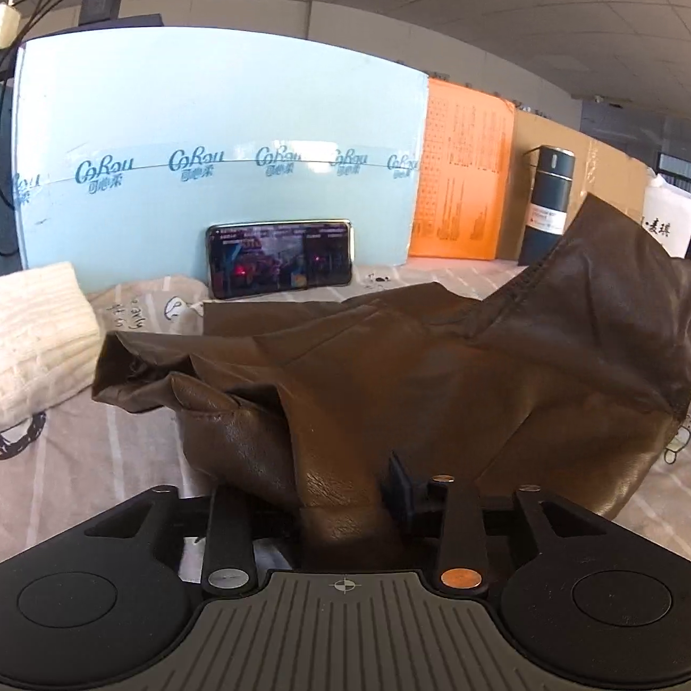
<question>Would you mind estimating how wide the phone is?</question>
<answer>7.2 cm.</answer>
<question>Compare the depth of the cream knit sweater and the phone. Which is farther?</question>
<answer>The phone.</answer>
<question>Can you tell me which is farther away, the light blue box located at <148, 137> or the white bag located at <671, 209>?</question>
<answer>The white bag.</answer>
<question>What's the distance between the cream knit sweater located at <9, 346> and the orange box located at <464, 164>?</question>
<answer>61.8 cm.</answer>
